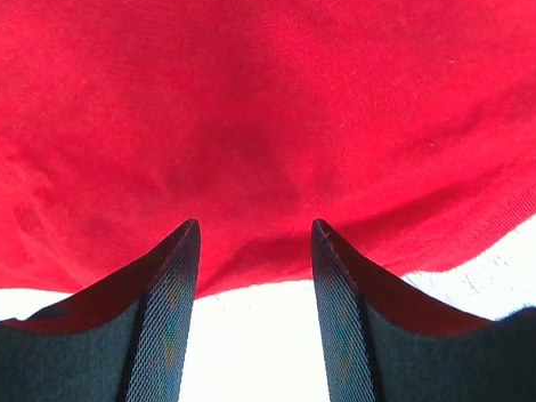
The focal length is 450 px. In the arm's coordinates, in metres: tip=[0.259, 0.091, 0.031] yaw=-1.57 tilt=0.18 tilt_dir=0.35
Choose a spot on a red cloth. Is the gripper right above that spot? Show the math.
Red cloth: pixel (124, 65)
Where the gripper would land: (257, 190)
Offset right in the image ≈ -0.040 m
Offset up in the image ≈ 0.049 m
Image right, in the arm's axes = (cos(yaw), sin(yaw)) = (cos(-1.57), sin(-1.57)) = (0.001, -1.000)
Image up, in the arm's axes = (-sin(yaw), cos(yaw)) = (1.000, 0.001)
Move = offset right · image right + offset up · image up = -0.040 · (0.001, -1.000) + 0.049 · (1.000, 0.001) = (0.049, 0.040) m
Target = tip + move = (0.259, 0.091) + (0.049, 0.040) = (0.308, 0.131) m
Length of the move = √(0.049² + 0.040²) = 0.063 m
Lined up (within 0.02 m)? 0.063 ≥ 0.02, so no
